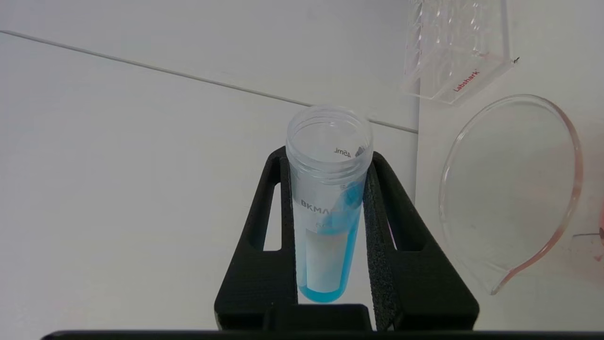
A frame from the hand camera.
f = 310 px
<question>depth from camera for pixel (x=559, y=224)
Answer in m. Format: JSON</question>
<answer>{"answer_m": 0.227}</answer>
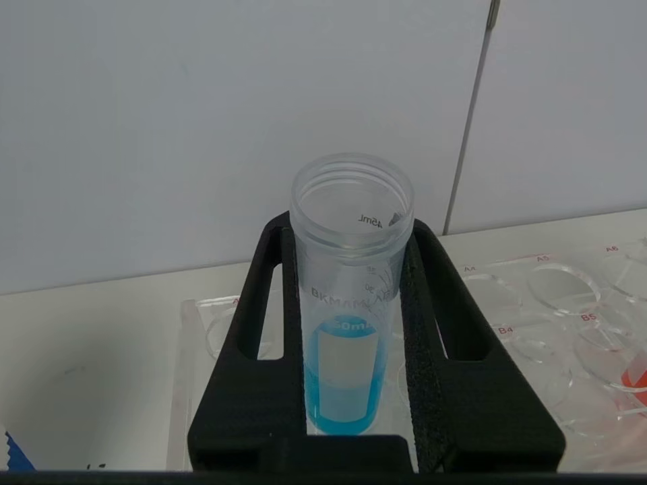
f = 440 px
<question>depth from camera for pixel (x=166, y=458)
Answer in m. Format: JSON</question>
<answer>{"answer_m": 0.231}</answer>
